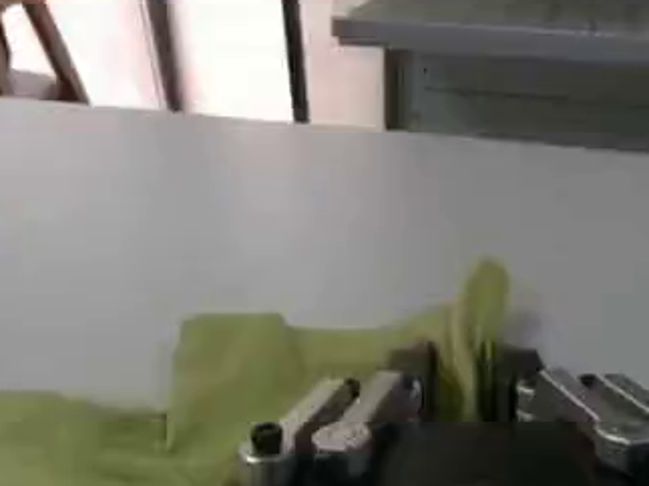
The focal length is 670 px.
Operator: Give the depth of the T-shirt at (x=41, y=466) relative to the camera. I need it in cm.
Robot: It's 21.2 centimetres away.
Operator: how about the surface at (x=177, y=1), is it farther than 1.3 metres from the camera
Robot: Yes
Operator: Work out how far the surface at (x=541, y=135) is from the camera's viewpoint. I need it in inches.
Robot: It's 50.8 inches away.
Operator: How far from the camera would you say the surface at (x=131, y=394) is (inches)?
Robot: Looks like 9.1 inches.
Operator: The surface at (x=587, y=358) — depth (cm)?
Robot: 21.7 centimetres.
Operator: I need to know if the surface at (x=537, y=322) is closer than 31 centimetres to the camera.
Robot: Yes
